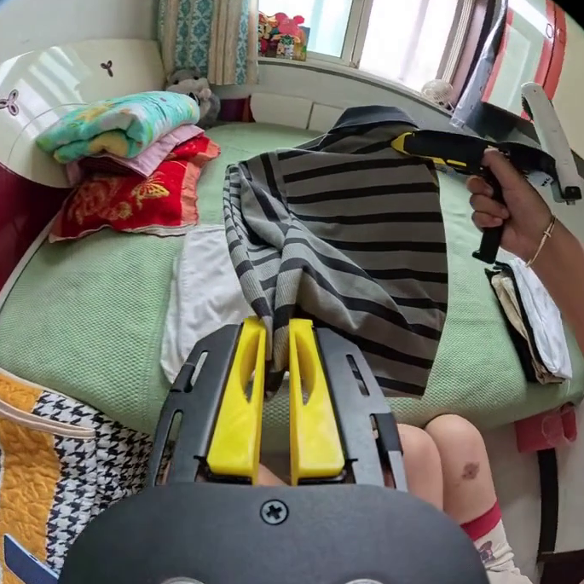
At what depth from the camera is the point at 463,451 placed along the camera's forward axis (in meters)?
0.353

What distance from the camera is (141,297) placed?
49.0 cm

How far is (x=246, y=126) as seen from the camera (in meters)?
1.498

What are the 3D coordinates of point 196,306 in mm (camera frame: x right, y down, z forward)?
(-200, 27, 478)

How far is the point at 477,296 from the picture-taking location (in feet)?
2.343

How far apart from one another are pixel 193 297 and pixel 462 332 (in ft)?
2.380

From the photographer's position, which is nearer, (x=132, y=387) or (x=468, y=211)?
(x=132, y=387)

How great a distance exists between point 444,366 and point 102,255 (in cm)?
96.7

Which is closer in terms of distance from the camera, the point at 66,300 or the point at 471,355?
the point at 66,300

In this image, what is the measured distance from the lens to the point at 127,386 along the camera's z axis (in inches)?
14.32

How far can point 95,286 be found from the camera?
48.3 cm

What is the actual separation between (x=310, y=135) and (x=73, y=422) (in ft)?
6.434

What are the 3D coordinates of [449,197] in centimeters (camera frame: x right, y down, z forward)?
(102.5, -64.9, 133.6)

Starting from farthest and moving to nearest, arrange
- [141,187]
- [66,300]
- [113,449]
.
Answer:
[141,187], [66,300], [113,449]

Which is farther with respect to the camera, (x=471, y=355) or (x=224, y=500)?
(x=471, y=355)

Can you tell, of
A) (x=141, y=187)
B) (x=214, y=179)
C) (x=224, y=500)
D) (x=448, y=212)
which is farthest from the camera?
(x=448, y=212)

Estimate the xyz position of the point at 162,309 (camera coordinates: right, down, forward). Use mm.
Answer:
(-289, 31, 488)

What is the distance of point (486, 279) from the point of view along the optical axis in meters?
0.788

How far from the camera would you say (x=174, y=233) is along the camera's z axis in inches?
25.88

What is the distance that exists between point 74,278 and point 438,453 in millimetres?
958

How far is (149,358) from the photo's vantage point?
40.6 cm

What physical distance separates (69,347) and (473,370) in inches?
39.08

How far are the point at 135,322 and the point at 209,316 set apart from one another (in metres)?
0.171
